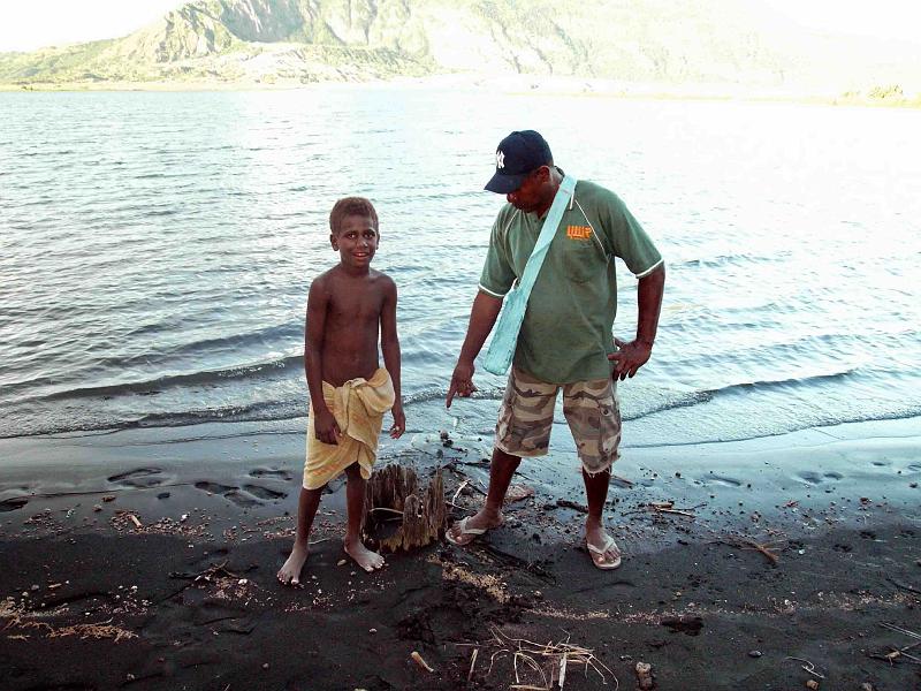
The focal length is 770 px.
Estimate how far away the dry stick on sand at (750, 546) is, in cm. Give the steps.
Edges: (716, 539), (778, 562)
Real size: about 40.0 cm
Size in pixels = sqrt((778 - 716)^2 + (562 - 539)^2) = 66 px
Distance = focal length * real size / size in pixels = 770 * 40.0 / 66 = 466.7 cm
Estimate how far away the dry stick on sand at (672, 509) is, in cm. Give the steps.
Edges: (649, 504), (694, 511)
Real size: about 30.6 cm
Size in pixels = sqrt((694 - 649)^2 + (511 - 504)^2) = 46 px
Distance = focal length * real size / size in pixels = 770 * 30.6 / 46 = 512.2 cm
